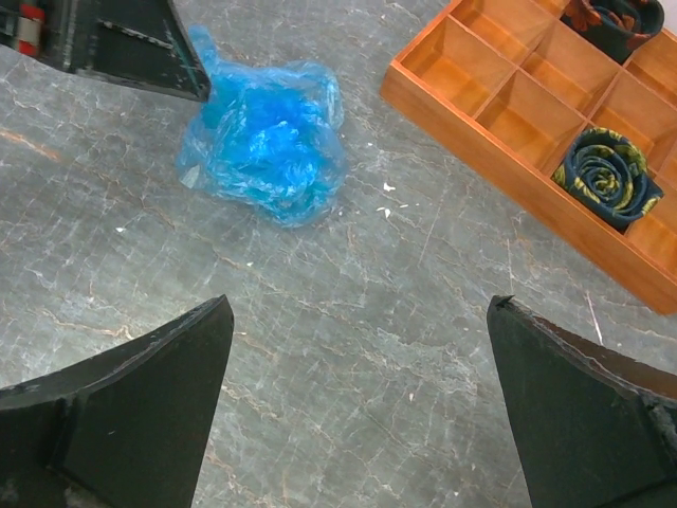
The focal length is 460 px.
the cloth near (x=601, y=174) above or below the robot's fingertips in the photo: above
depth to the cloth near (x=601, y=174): 41.8 centimetres
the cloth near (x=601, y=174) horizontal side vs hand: right
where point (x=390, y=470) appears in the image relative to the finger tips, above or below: below
